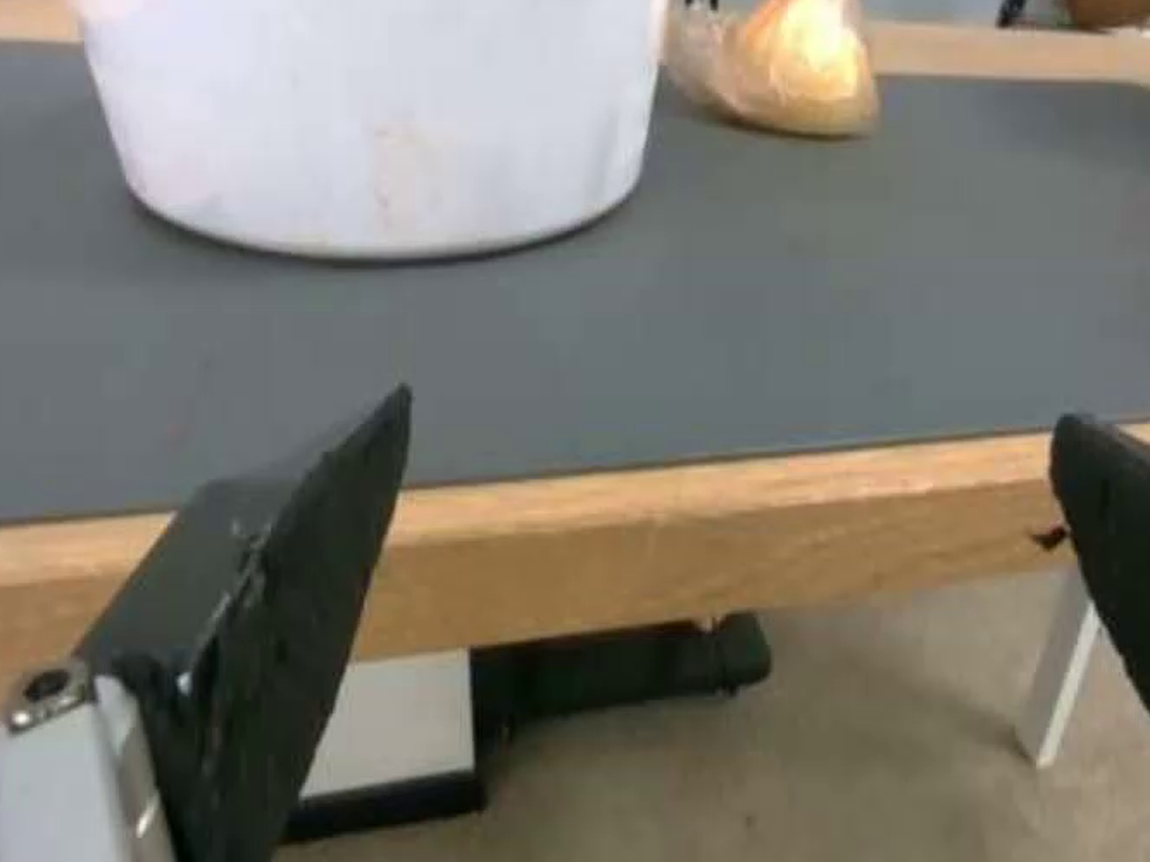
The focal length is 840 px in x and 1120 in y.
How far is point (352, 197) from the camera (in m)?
0.251
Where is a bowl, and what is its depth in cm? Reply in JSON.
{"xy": [373, 26], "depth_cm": 22.7}
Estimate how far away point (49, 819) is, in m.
0.065
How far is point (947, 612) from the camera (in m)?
1.505
